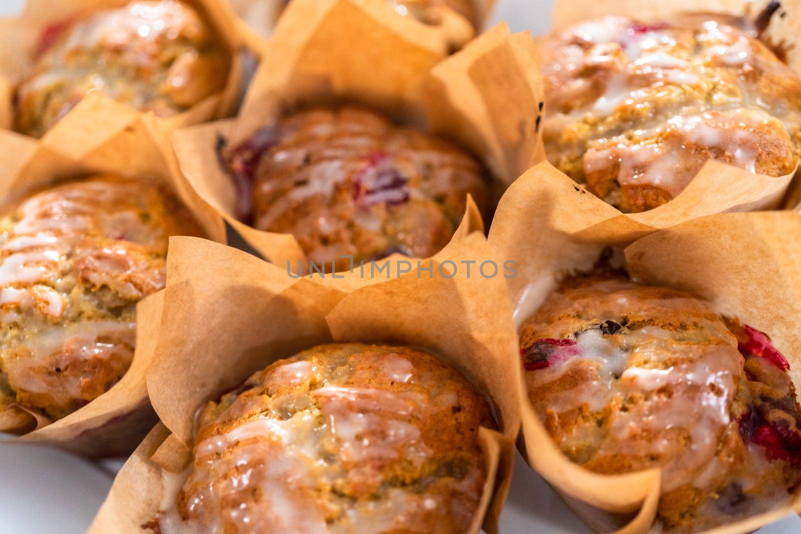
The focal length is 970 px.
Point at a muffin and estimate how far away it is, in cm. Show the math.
Position in the image: (355, 185)
Endpoints: (228, 168), (487, 199)
Apparent size = √((487 − 228)² + (199 − 168)²) = 261 px
Physical size ≈ 6.8 cm
Depth = focal length × physical size ÷ apparent size = 970 × 6.8 ÷ 261 = 25.3 cm
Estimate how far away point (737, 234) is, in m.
0.210
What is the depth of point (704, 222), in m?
0.213
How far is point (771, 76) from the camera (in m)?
0.231
